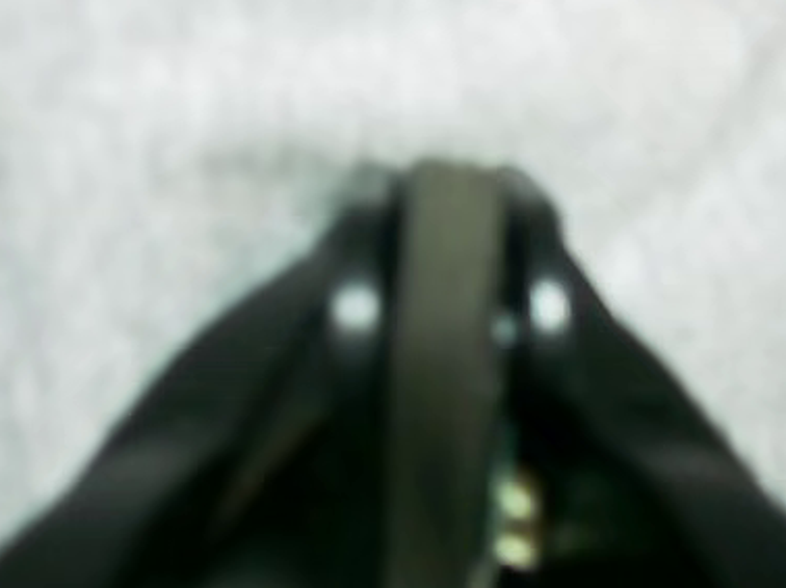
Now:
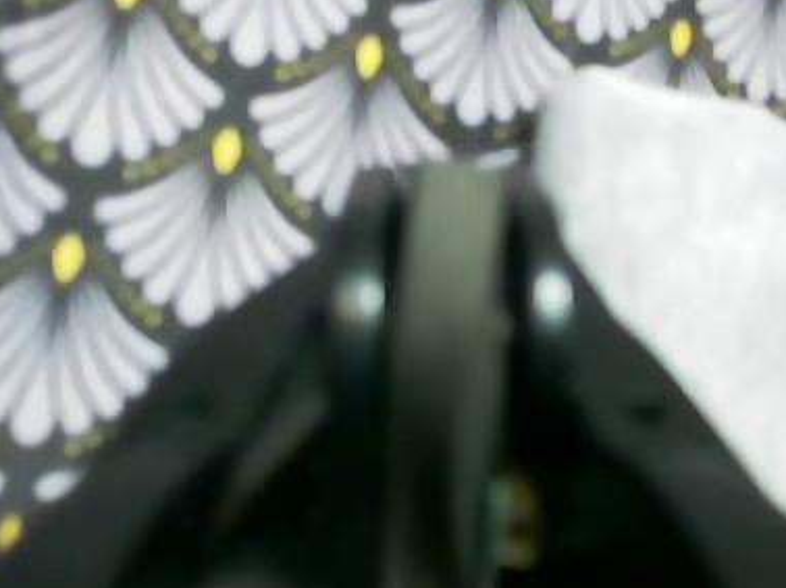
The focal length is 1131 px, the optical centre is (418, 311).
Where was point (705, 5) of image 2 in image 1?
out of view
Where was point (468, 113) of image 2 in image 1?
out of view
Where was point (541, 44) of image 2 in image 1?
out of view
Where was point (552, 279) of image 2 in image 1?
on the gripper
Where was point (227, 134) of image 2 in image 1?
out of view
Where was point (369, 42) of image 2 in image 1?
out of view
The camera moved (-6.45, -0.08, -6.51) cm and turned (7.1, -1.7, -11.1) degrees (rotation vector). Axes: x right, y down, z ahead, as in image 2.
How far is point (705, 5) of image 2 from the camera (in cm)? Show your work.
In image 1: out of view, so can't triangulate
Estimated depth ≈ 20.8 cm
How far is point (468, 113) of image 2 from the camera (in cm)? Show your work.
In image 1: out of view, so can't triangulate
Estimated depth ≈ 18.8 cm
